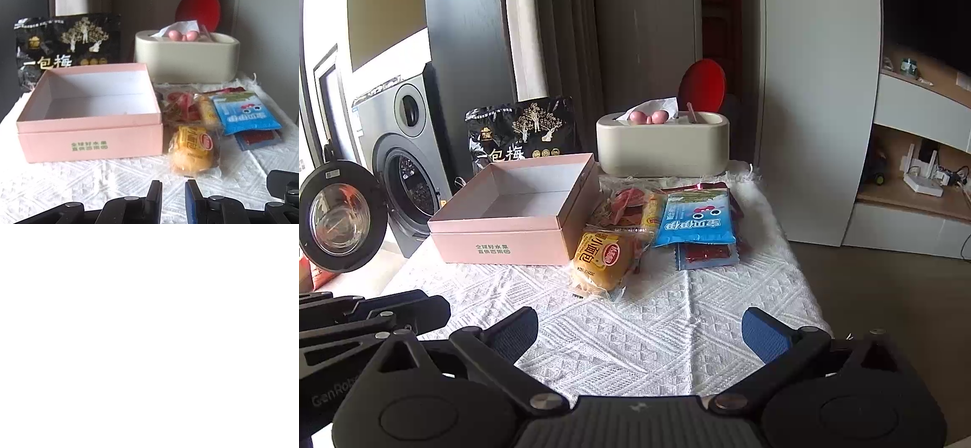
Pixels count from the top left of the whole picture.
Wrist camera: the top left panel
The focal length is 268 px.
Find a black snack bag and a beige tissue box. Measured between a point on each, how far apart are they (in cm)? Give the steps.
Black snack bag: pixel (70, 47), depth ≈ 52.6 cm
Beige tissue box: pixel (187, 57), depth ≈ 56.6 cm
Offset in the image plane ≈ 25.2 cm
Depth offset = 56.6 - 52.6 = 4.0 cm
Straight-line distance = √(offset in the image plane² + depth offset²) = √(25.2² + 4.0²) = 25.5 cm
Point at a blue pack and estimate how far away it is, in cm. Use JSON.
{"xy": [244, 112], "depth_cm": 43.0}
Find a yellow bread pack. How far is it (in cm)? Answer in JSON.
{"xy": [193, 150], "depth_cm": 33.5}
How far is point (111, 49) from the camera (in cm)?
54.4
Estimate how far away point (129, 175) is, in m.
0.340
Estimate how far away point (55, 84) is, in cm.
48.6
